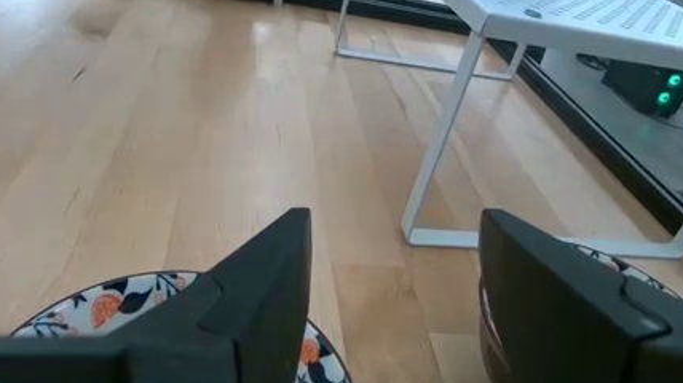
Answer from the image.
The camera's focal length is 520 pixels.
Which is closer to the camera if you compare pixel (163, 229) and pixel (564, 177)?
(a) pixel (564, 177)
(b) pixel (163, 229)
b

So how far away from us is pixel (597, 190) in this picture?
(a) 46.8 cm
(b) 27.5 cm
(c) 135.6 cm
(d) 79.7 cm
a

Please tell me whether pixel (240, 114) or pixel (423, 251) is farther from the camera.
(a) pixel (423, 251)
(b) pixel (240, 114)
b

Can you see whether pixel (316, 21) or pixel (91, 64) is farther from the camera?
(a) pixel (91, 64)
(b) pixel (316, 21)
b

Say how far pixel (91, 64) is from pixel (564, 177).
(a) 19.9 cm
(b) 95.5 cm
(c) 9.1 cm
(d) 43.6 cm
d

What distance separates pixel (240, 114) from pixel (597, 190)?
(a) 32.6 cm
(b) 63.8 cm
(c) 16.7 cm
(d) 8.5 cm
a

